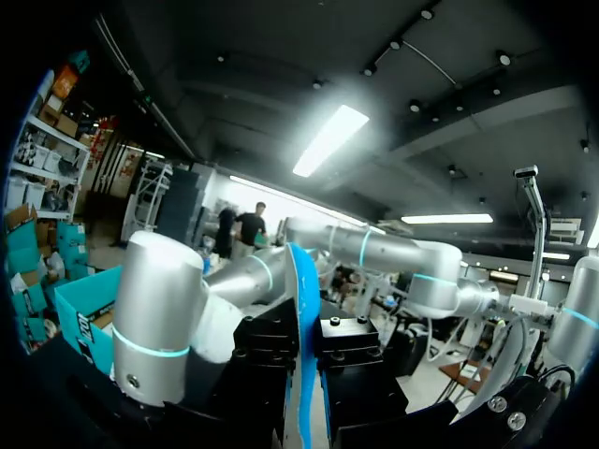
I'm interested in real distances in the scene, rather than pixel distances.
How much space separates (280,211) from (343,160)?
2241 mm

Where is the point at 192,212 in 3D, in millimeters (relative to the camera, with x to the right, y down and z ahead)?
(-1070, -162, 1661)

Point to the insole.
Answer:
(301, 309)

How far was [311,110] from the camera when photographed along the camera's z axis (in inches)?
93.68

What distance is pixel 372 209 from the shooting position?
4976 millimetres

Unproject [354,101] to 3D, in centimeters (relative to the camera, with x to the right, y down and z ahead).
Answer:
(60.3, -157.1, 200.1)

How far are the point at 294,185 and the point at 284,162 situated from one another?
0.693 m

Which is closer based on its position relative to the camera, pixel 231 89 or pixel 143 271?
pixel 143 271

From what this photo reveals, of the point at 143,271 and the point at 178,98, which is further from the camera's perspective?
the point at 178,98

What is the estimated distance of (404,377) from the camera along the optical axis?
1.605 metres

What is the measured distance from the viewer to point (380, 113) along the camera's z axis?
2047 mm

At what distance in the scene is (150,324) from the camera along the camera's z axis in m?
0.122

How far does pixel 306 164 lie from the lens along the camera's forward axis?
10.189 feet

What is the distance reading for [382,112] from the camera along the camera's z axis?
2.020m

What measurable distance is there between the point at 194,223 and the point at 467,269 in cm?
664.1

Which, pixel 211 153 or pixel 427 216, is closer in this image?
pixel 427 216

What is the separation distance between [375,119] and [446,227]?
372.7 cm

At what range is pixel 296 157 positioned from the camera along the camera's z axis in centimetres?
373.5
